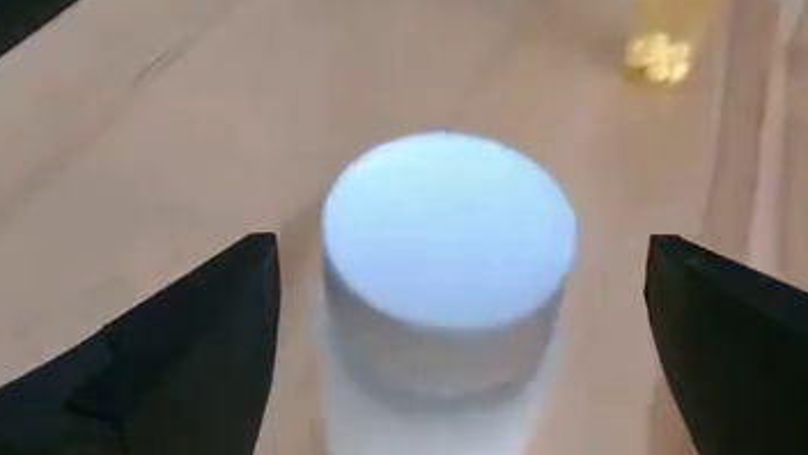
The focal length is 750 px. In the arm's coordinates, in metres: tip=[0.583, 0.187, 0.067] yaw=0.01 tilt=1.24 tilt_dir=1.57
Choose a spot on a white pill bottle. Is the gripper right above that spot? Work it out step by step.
White pill bottle: at (441, 322)
Spot straight below the gripper: (474, 261)
Offset right in the image ≈ -0.006 m
Offset up in the image ≈ -0.018 m
Image right, in the arm's axes = (cos(yaw), sin(yaw)) = (cos(0.01), sin(0.01)) = (1.000, 0.010)
Image up, in the arm's axes = (-sin(yaw), cos(yaw)) = (-0.010, 1.000)
Move = offset right * image right + offset up * image up = -0.006 * (1.000, 0.010) + (-0.018) * (-0.010, 1.000) = (-0.006, -0.018) m
Goal = tip + move = (0.583, 0.187) + (-0.006, -0.018) = (0.577, 0.169) m
Distance to move = sqrt((-0.006)^2 + (-0.018)^2) = 0.019 m
Lined up (within 0.02 m)? 0.019 < 0.02, so yes
